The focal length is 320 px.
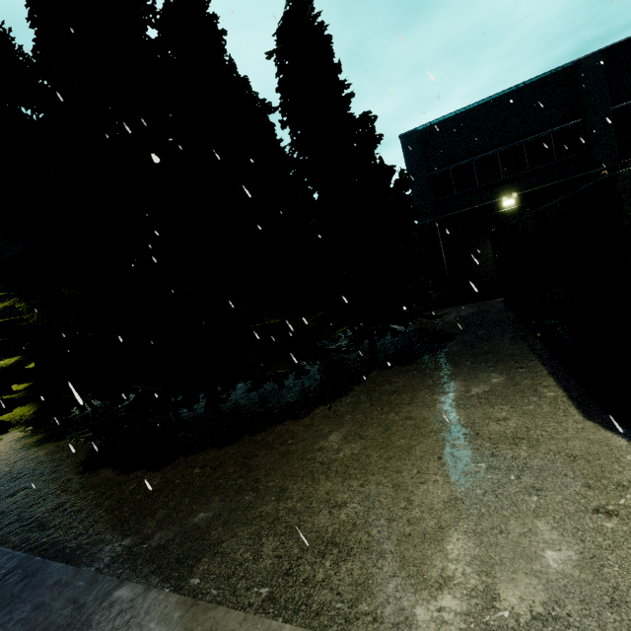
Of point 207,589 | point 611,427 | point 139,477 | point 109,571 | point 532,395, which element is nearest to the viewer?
point 207,589

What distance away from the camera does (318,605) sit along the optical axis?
317 cm

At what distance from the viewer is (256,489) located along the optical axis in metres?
5.39

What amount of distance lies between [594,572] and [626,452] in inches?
83.4

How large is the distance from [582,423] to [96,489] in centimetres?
942

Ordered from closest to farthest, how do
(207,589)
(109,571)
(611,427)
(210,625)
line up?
(210,625) → (207,589) → (109,571) → (611,427)

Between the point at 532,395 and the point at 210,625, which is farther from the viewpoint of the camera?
the point at 532,395

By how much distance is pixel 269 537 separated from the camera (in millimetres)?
4238

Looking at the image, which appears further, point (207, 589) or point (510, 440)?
point (510, 440)

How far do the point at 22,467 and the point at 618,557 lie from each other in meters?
13.5

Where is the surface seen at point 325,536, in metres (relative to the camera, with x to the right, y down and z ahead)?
(0.13, 2.82, 4.02)

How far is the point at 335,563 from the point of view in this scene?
11.8ft

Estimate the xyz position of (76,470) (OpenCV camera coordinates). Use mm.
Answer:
(-6205, 4030, 8188)

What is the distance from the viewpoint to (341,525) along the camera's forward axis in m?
4.13

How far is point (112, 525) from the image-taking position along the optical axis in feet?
17.7

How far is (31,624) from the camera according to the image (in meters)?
3.63

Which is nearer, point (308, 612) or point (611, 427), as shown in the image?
point (308, 612)

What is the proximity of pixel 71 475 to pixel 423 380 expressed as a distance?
30.6ft

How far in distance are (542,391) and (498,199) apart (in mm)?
13675

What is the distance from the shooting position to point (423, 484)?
4.51m

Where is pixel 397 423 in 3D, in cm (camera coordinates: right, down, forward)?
(168, 220, 643)

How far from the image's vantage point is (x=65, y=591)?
4.00m

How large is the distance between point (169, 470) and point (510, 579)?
6.44 m
